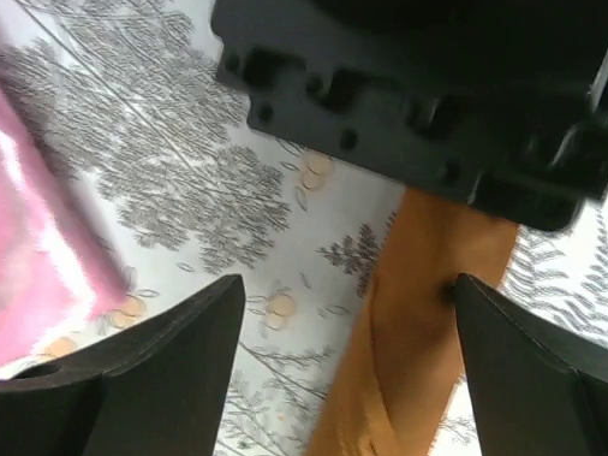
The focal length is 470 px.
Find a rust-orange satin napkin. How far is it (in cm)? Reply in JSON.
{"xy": [401, 366], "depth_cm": 17.0}
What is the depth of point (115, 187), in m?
0.18
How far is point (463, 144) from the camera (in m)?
0.08
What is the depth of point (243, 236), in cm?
18.3
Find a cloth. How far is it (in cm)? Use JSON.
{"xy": [105, 55], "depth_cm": 16.4}
